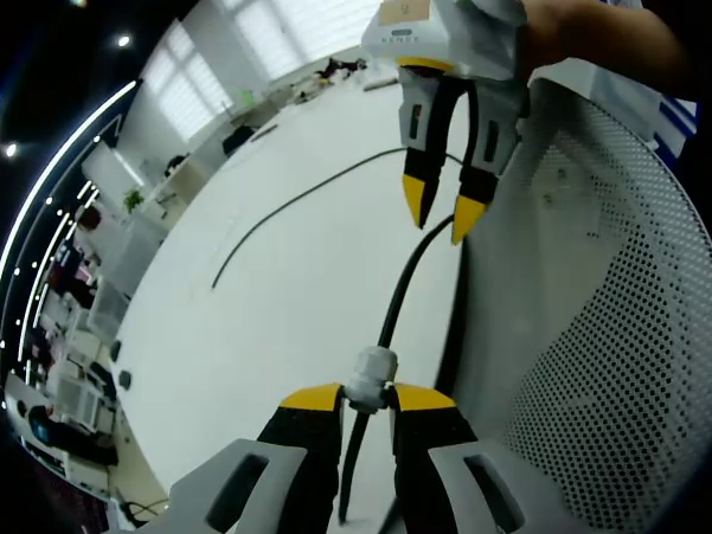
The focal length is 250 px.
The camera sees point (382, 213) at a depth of 40.6 cm.
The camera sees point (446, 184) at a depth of 39.1 cm.
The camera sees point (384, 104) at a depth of 72.6 cm.
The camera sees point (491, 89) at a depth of 9.9 cm.
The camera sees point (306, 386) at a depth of 28.5 cm.
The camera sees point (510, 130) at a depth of 10.7 cm.
